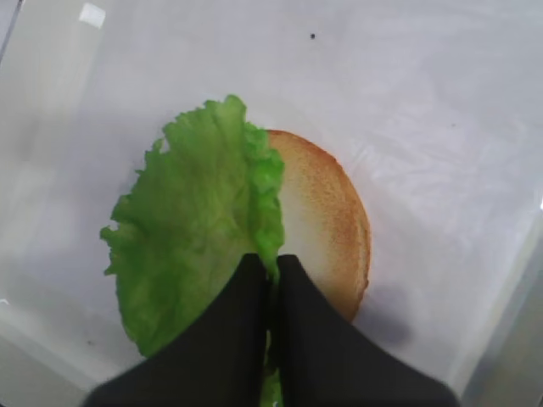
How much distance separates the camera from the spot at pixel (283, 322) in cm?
9.2 centimeters
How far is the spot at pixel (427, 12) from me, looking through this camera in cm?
16.5 centimeters
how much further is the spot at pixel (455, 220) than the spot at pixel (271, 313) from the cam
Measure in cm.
4.7 centimeters
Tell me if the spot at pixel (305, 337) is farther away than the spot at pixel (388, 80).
No
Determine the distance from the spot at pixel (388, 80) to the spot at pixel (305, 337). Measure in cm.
12.3 centimeters
